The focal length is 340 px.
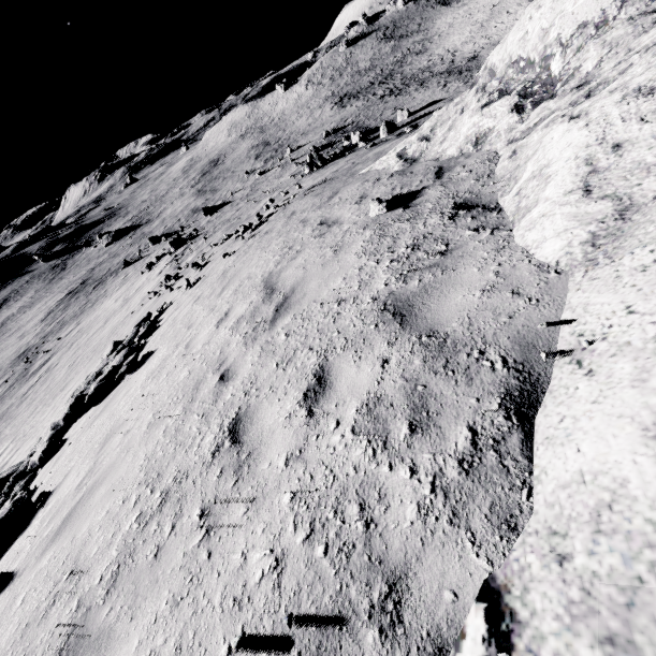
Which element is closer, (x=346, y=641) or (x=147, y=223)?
(x=346, y=641)

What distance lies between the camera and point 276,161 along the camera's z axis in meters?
56.3

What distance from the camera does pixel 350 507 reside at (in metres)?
2.25

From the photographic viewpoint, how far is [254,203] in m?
33.6

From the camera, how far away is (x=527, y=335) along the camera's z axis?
247 cm

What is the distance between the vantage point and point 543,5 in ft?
20.0

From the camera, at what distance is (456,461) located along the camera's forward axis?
6.83 feet

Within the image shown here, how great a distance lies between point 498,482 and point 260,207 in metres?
27.3

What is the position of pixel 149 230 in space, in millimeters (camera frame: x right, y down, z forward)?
(-33899, -18604, 66141)

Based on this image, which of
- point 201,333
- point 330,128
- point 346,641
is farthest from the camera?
point 330,128

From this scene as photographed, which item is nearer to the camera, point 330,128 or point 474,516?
point 474,516

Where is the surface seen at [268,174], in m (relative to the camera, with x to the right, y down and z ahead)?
(-8.73, -22.77, 51.24)

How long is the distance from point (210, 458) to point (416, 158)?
8085mm

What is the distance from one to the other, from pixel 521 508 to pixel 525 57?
7.96m

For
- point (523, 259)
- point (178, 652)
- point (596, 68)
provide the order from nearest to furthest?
point (178, 652) → point (523, 259) → point (596, 68)

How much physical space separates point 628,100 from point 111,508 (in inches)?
276

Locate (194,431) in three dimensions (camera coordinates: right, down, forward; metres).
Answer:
(-1.64, 1.27, 4.27)

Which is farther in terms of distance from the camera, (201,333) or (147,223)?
(147,223)

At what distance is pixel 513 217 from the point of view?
3.76 metres

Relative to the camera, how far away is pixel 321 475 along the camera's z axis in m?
2.60

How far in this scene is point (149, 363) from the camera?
8647 mm

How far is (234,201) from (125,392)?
44548 mm

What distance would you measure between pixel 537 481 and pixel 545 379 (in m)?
0.68
